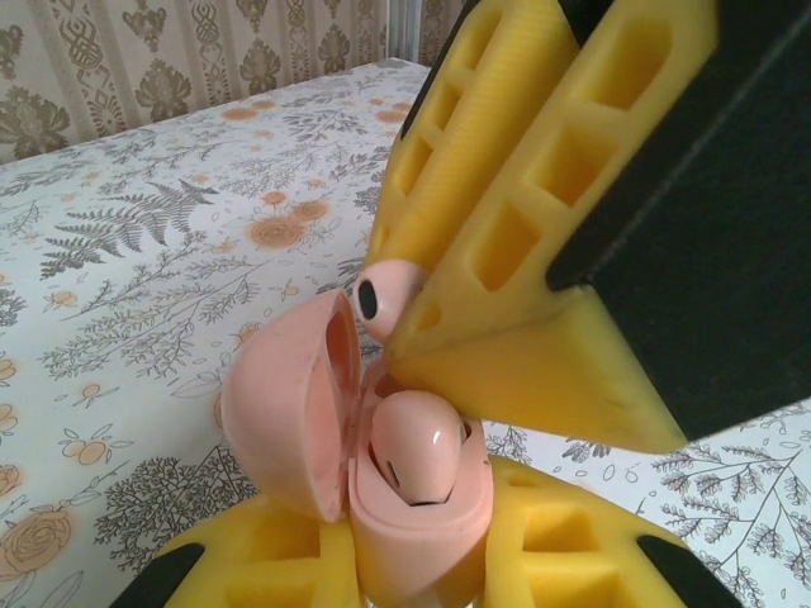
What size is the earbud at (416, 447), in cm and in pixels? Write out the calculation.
True span ≈ 1.5 cm
Edges: (412, 505), (421, 392)
Span in the image = √((421 − 412)² + (505 − 392)²) = 113 px
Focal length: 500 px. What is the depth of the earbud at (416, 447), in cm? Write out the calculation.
Depth = focal length × true span / span in the image = 500 × 1.5 / 113 = 6.6 cm
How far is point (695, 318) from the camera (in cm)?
5.2
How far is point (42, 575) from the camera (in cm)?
20.0
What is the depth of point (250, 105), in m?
0.610
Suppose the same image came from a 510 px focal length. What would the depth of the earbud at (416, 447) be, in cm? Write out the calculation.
Depth = focal length × true span / span in the image = 510 × 1.5 / 113 = 6.8 cm
